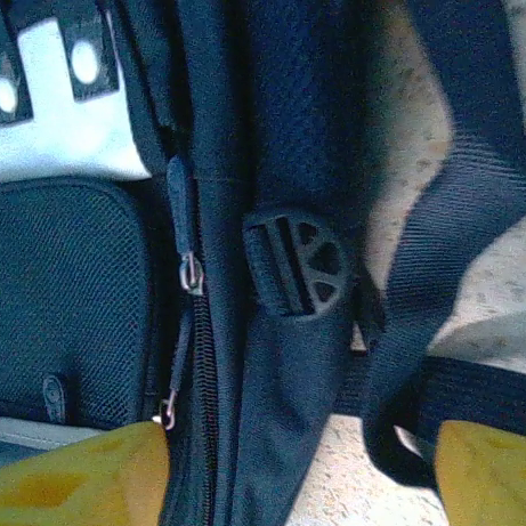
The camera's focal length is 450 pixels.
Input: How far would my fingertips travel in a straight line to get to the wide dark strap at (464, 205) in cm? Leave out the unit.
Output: 6.6
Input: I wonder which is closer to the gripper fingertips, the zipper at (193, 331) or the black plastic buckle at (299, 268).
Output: black plastic buckle
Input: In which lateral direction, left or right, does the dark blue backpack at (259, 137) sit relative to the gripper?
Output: left
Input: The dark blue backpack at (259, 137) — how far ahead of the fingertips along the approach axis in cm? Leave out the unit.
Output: 5.9
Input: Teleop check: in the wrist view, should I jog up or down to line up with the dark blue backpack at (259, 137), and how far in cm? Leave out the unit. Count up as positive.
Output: 5.3
